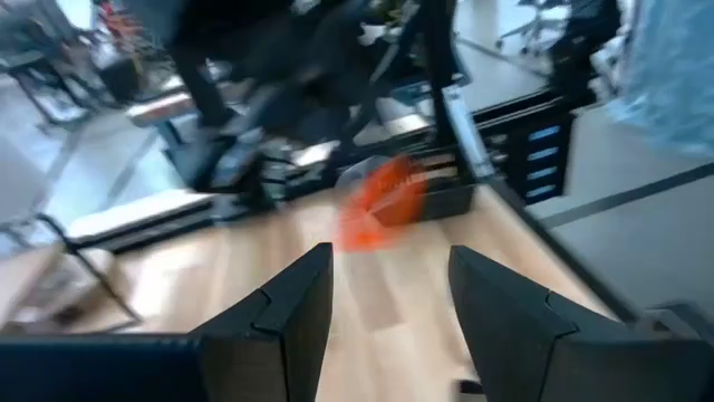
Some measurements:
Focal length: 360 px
> Checking: how far is the spot at [505, 44] from the spot at [126, 149]?
(a) 185 cm (b) 366 cm (c) 723 cm (d) 94 cm
(b) 366 cm
> Depth reading at the spot at [549, 28]?
(a) 329 cm (b) 484 cm
(a) 329 cm
> Which has more distance from the camera: the spot at [505, 44] or the spot at [682, 192]?
(a) the spot at [682, 192] (b) the spot at [505, 44]
(b) the spot at [505, 44]
> what is distance of the spot at [626, 113] to the camera
(a) 1704 cm (b) 206 cm (c) 843 cm (d) 417 cm
(b) 206 cm
> Find the distance between the spot at [549, 28] and the spot at [626, 113].
(a) 20 cm (b) 165 cm (c) 40 cm (d) 81 cm
(b) 165 cm
> how far apart the spot at [541, 314] and the spot at [682, 192]
(a) 102 cm (b) 51 cm (c) 403 cm (d) 203 cm
(d) 203 cm
> Looking at this photo, what's the depth of the spot at [482, 264]?
(a) 14 cm (b) 9 cm
(b) 9 cm
> Which is farther out, the spot at [126, 149] or the spot at [541, 314]?
(a) the spot at [541, 314] (b) the spot at [126, 149]
(b) the spot at [126, 149]
